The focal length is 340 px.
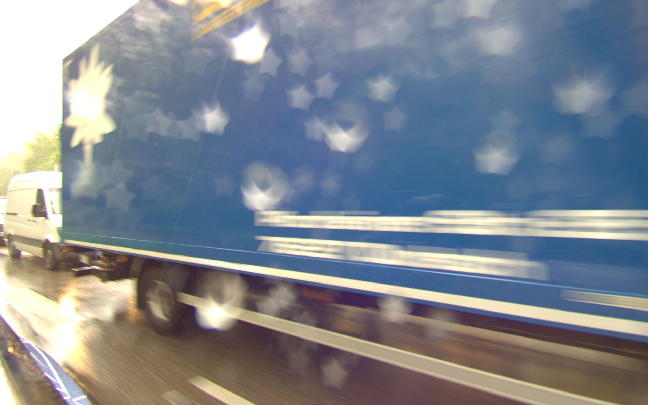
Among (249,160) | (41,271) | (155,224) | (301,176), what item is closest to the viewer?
(301,176)

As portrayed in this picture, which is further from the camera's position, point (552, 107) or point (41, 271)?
point (41, 271)

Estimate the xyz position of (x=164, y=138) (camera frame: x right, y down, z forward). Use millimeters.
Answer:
(-1637, -644, 3568)

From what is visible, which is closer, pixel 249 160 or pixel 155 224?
pixel 249 160

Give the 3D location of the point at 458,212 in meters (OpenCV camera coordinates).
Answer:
(0.76, 0.06, 1.83)

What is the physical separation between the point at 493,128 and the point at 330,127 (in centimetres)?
97

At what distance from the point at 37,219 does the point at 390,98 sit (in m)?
10.4

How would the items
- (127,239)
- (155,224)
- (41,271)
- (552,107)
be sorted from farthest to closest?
(41,271), (127,239), (155,224), (552,107)

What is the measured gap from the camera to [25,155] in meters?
70.8

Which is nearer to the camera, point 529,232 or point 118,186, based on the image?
point 529,232

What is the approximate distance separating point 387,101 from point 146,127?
9.72ft

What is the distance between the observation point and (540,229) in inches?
63.4

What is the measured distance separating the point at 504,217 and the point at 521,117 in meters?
0.49

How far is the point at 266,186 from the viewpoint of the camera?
266 cm

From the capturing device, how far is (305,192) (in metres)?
2.48

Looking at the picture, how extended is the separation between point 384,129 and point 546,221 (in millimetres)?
952

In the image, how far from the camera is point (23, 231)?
9.51 m

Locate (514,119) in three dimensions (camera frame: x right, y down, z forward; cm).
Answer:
(98, -40, 169)

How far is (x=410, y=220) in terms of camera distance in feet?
6.60

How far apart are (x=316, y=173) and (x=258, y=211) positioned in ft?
2.11

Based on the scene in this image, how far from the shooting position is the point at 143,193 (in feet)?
12.6

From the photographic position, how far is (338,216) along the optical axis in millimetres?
2310

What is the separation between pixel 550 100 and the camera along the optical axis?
1.58 m
